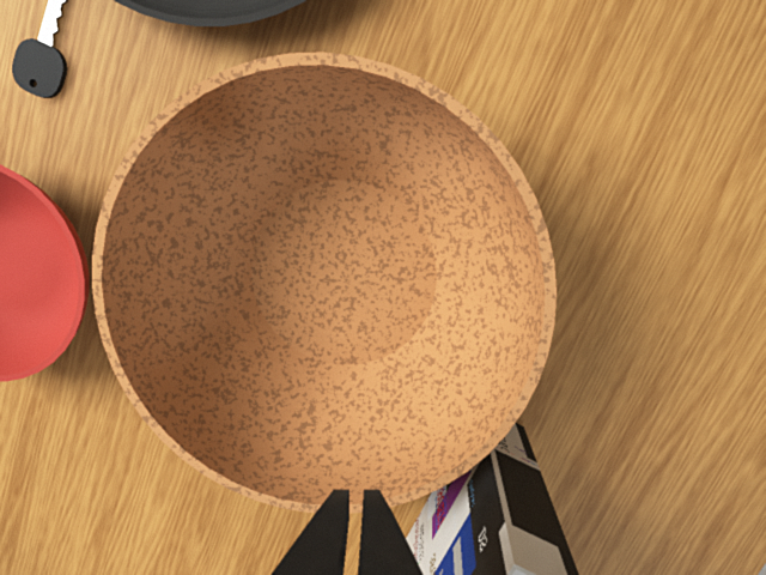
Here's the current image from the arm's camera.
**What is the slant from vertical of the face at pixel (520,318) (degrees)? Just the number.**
20

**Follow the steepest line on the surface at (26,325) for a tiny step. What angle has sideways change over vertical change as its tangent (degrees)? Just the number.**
62

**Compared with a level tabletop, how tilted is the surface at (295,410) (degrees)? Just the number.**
44

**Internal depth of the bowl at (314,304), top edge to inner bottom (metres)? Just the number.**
0.06

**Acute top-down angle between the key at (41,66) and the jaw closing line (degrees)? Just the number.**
65

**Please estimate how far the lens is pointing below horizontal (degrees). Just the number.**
77

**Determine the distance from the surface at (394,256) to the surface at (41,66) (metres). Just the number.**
0.19

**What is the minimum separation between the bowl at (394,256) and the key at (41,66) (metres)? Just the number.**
0.09

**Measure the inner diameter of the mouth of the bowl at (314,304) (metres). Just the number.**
0.17

